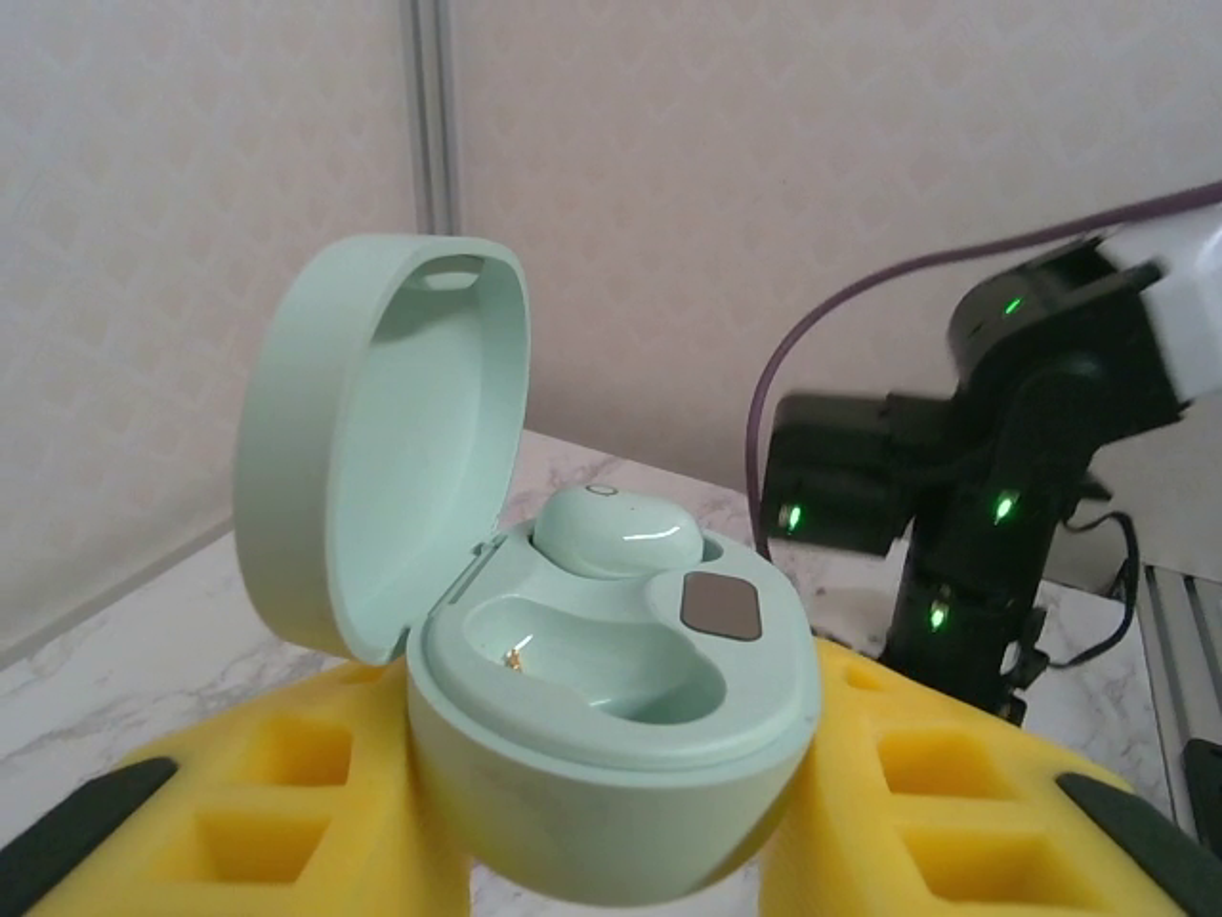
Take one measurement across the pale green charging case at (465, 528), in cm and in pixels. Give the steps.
True span ≈ 5.8 cm
Opposite edges: (281, 310), (744, 859)
Span in pixels = √((744 − 281)² + (859 − 310)²) = 718 px
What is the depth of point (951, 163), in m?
0.583
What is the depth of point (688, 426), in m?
0.803
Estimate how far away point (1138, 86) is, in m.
0.512
